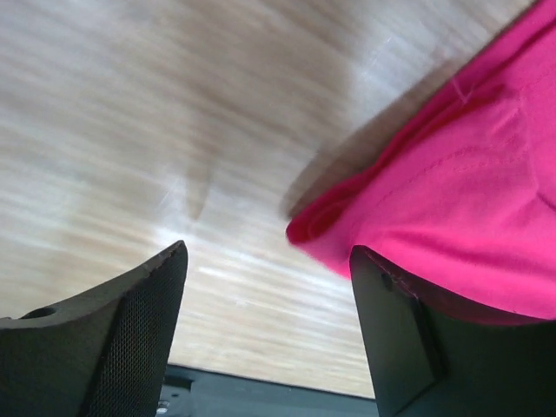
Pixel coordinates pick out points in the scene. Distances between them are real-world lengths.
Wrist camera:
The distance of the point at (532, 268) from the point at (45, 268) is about 0.251 m.
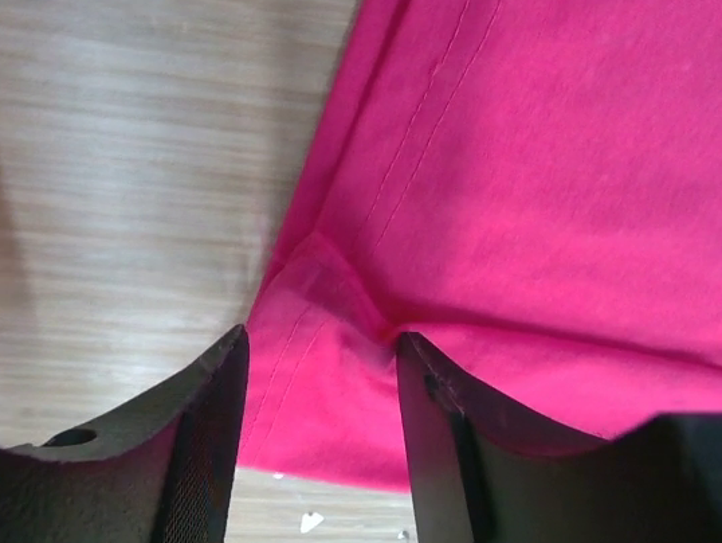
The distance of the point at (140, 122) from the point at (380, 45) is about 0.061 m.
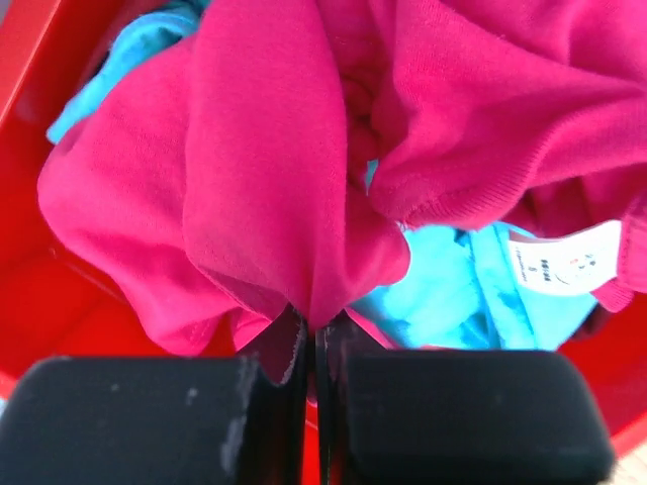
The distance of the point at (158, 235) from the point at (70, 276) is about 0.109 m.
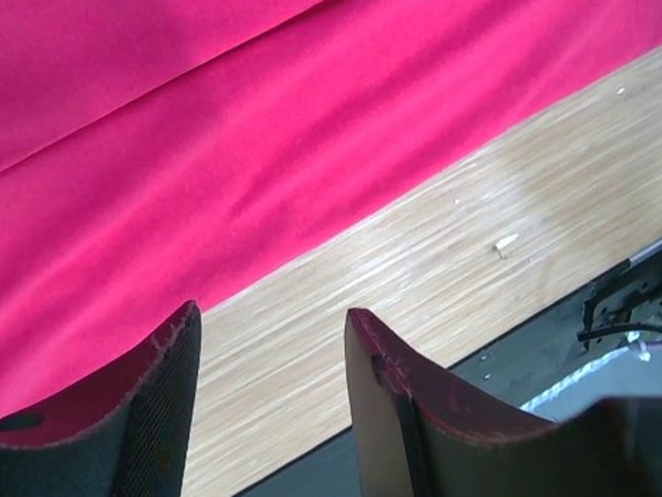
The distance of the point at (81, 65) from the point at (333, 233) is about 0.138 m.
